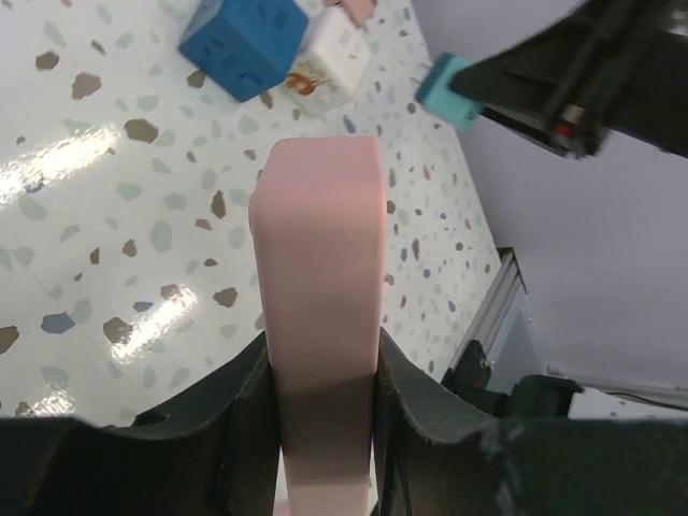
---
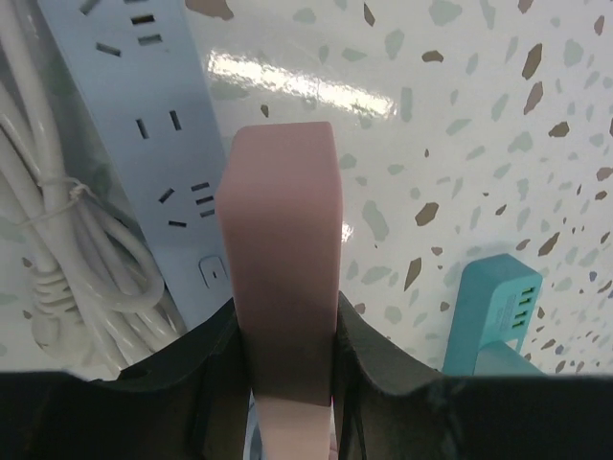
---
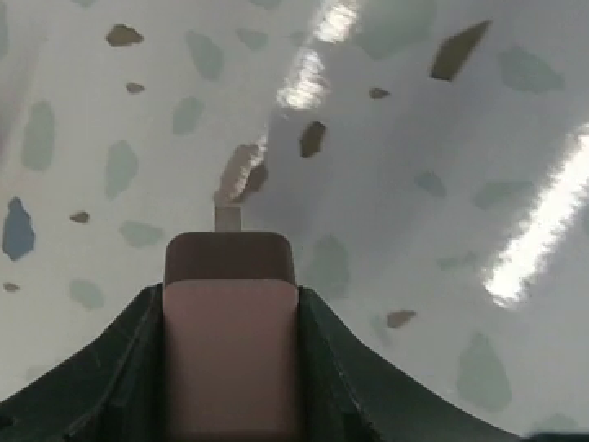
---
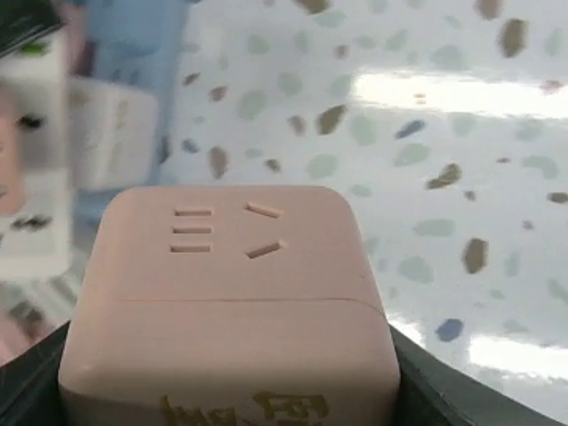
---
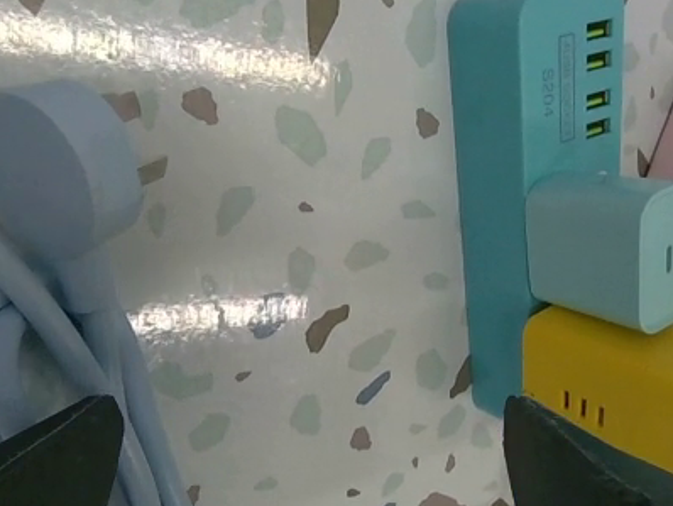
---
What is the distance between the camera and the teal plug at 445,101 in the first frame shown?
30.3 cm

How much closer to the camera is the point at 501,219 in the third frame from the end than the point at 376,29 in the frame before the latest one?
18.8 cm

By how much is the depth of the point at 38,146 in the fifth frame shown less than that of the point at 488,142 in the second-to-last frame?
21.3 cm

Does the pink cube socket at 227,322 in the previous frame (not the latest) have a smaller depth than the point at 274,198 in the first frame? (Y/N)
N

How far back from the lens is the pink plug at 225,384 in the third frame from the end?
11.7 cm

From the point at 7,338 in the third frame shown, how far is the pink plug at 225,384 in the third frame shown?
11.5 cm

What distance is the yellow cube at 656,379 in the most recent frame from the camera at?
18.0 cm

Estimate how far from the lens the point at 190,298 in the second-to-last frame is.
10.6 cm

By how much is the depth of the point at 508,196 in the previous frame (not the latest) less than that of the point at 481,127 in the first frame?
24.8 cm

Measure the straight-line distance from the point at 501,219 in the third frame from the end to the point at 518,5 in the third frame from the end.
5.4 cm

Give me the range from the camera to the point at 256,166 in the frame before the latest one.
38.7 cm

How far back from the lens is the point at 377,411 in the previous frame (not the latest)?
10.1 cm

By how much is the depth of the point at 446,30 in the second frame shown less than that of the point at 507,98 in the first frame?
7.6 cm

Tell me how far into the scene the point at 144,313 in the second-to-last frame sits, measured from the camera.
10.2 cm

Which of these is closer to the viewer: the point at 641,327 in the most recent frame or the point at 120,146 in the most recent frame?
the point at 120,146 in the most recent frame

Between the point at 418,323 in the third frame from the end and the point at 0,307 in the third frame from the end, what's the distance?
12.9 cm

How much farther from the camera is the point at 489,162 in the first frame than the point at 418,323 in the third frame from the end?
44.5 cm

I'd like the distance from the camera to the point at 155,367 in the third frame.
11.4 cm

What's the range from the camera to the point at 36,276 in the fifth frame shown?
15.7 cm

